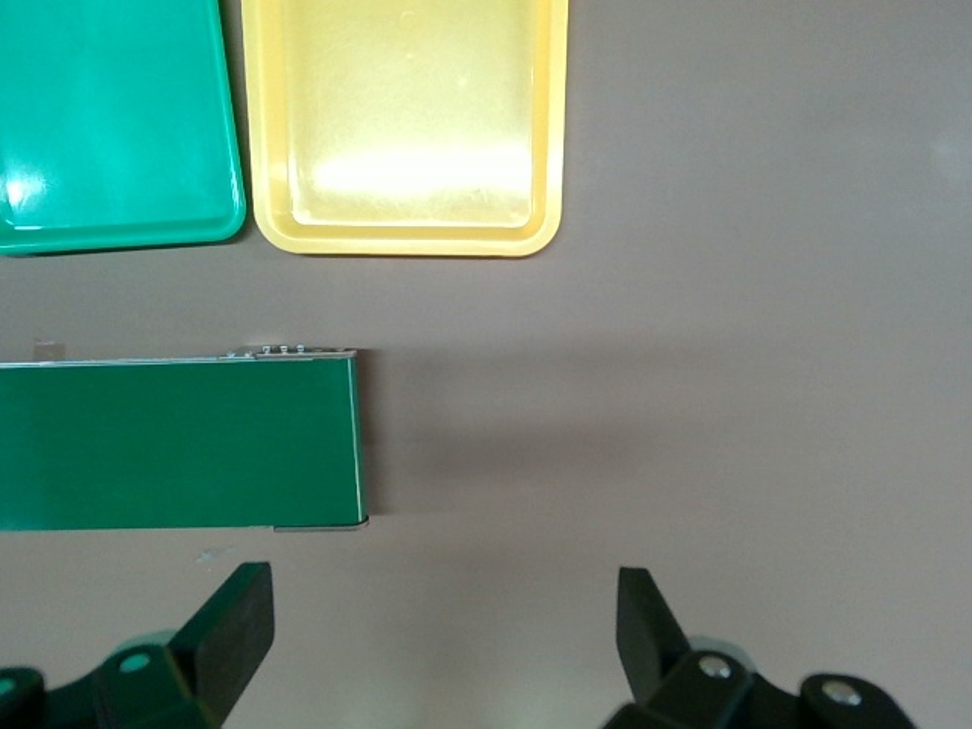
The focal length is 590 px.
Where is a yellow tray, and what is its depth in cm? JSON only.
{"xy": [406, 117], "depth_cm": 51.6}
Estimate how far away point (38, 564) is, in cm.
60.4
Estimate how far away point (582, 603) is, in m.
0.610
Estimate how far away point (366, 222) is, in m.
0.534
